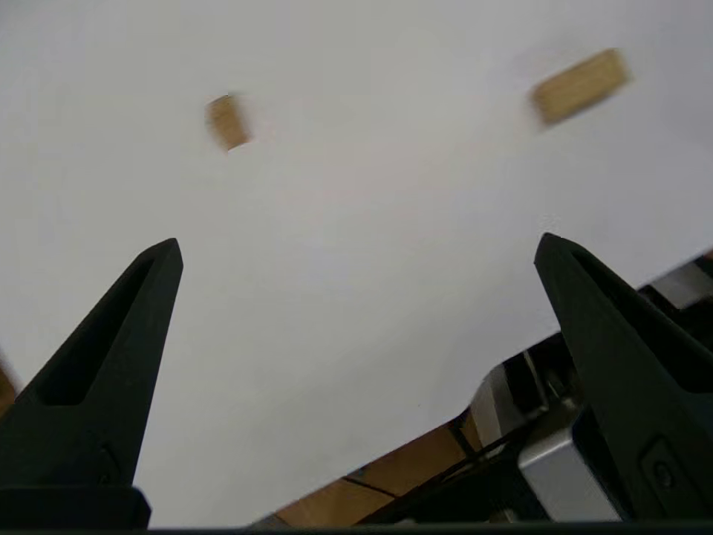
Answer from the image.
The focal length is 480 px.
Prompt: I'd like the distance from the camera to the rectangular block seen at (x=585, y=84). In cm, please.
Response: 36.3 cm.

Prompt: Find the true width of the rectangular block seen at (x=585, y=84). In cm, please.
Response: 3.2 cm.

